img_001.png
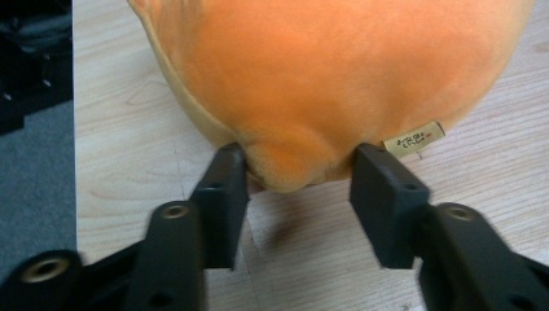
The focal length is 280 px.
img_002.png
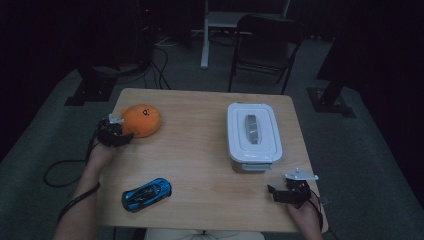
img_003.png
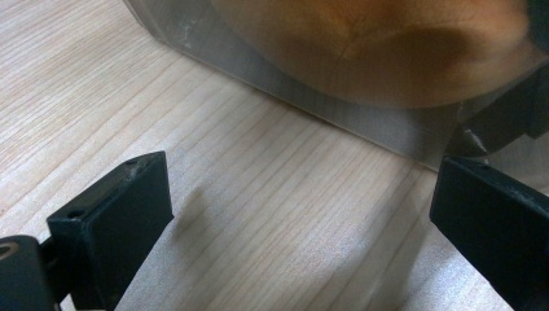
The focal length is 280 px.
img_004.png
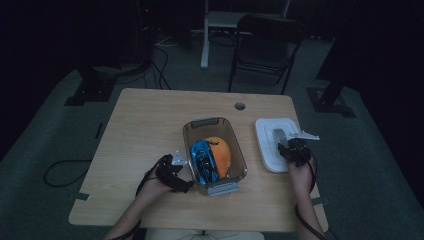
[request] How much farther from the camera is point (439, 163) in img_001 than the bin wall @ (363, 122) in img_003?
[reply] 1.7 in
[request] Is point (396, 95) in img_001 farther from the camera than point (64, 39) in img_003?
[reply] no
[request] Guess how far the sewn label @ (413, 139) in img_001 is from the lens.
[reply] roughly 3.5 in
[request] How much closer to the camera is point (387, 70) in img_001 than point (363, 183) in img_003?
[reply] 0.9 in
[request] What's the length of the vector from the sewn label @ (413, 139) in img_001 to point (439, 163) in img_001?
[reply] roughly 2.5 in
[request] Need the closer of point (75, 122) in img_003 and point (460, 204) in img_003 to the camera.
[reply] point (460, 204) in img_003
